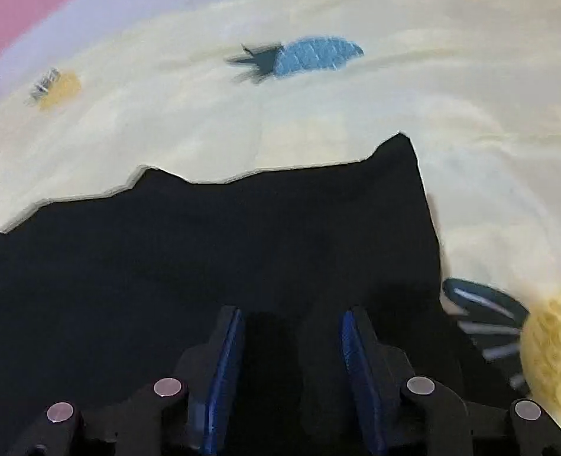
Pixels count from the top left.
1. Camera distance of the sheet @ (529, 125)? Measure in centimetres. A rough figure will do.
26 cm
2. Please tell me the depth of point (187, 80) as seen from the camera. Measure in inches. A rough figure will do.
18 in
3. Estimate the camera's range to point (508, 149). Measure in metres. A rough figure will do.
0.25 m
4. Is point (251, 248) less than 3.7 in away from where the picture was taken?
No
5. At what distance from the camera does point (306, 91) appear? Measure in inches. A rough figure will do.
14 in
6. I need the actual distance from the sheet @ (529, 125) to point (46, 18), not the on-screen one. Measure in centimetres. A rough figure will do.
88 cm
